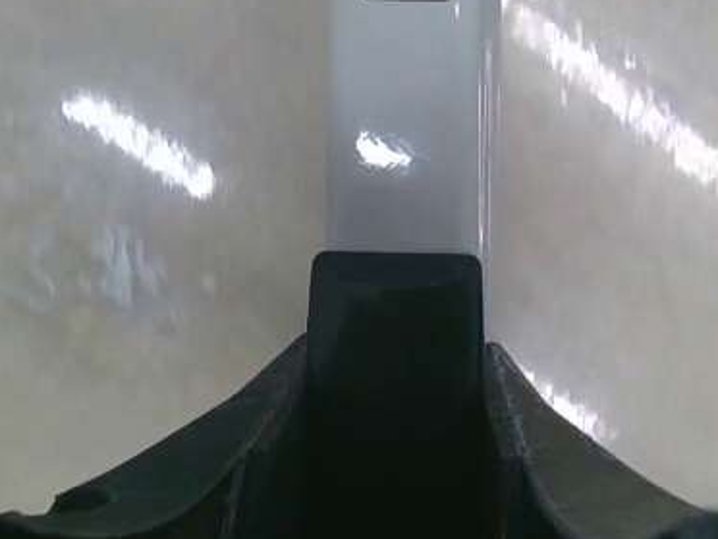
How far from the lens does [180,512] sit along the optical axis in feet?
0.23

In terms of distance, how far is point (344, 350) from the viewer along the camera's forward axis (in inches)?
4.26

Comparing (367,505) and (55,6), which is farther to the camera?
(55,6)

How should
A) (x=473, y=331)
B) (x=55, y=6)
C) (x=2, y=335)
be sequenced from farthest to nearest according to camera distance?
(x=2, y=335) → (x=55, y=6) → (x=473, y=331)

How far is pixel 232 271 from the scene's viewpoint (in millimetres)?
171

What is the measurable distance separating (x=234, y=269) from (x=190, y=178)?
0.072 ft

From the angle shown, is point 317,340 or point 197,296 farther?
point 197,296

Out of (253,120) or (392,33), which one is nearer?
(392,33)

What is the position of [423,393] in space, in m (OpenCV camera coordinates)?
(0.009, 0.017, 0.108)

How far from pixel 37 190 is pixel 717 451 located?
0.17 meters

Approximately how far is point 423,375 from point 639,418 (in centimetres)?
9.6

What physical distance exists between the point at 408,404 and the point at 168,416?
0.296 feet

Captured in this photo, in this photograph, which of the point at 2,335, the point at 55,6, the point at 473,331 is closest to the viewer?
the point at 473,331

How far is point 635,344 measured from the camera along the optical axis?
0.17m

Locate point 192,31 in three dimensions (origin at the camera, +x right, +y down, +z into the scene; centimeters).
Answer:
(-3.4, -4.9, 15.5)

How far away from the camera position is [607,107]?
6.20 inches

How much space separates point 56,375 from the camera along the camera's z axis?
17.9 cm

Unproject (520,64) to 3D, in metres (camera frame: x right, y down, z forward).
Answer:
(0.034, -0.043, 0.155)

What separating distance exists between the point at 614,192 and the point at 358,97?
79 millimetres

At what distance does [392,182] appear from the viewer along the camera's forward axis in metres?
0.11

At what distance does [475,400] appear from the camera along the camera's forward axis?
4.26 inches

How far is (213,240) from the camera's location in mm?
169

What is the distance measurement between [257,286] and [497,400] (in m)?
0.08
